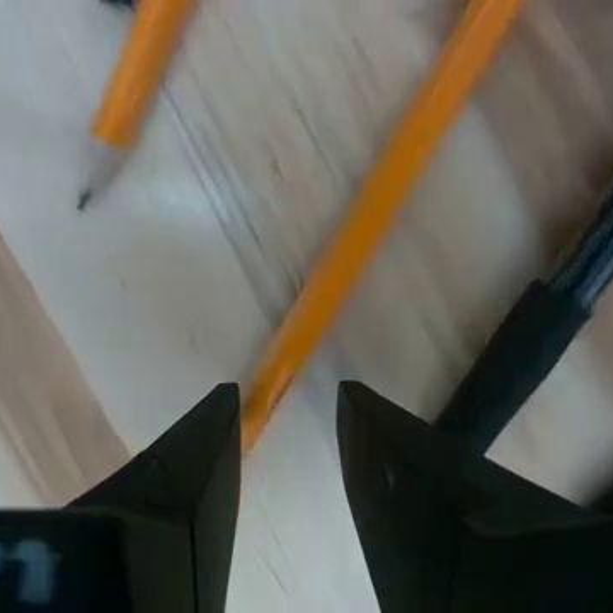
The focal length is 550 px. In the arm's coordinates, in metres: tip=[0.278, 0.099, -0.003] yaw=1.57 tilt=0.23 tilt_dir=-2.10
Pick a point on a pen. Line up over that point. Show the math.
Pen: pixel (549, 315)
Where the gripper would land: (299, 392)
Gap right in the picture ≈ 0.045 m
Gap up in the picture ≈ 0.020 m
Picture right, in the arm's axes = (cos(yaw), sin(yaw)) = (cos(1.57), sin(1.57)) = (0.001, 1.000)
Picture up, in the arm's axes = (-sin(yaw), cos(yaw)) = (-1.000, 0.001)
Move = gap right * picture right + gap up * picture up = 0.045 * (0.001, 1.000) + 0.020 * (-1.000, 0.001) = (-0.020, 0.045) m
Target = tip + move = (0.278, 0.099) + (-0.020, 0.045) = (0.258, 0.144) m
Length of the move = sqrt((-0.020)^2 + 0.045^2) = 0.049 m
Lined up before the move (within 0.02 m)? 0.049 >= 0.02, so no
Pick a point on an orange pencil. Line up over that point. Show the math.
Orange pencil: pixel (469, 51)
Where the gripper would land: (299, 392)
Gap right in the picture ≈ 0.028 m
Gap up in the picture ≈ 0.065 m
Picture right, in the arm's axes = (cos(yaw), sin(yaw)) = (cos(1.57), sin(1.57)) = (0.001, 1.000)
Picture up, in the arm's axes = (-sin(yaw), cos(yaw)) = (-1.000, 0.001)
Move = gap right * picture right + gap up * picture up = 0.028 * (0.001, 1.000) + 0.065 * (-1.000, 0.001) = (-0.065, 0.028) m
Target = tip + move = (0.278, 0.099) + (-0.065, 0.028) = (0.213, 0.127) m
Length of the move = sqrt((-0.065)^2 + 0.028^2) = 0.071 m
Lined up before the move (within 0.02 m)? 0.071 >= 0.02, so no
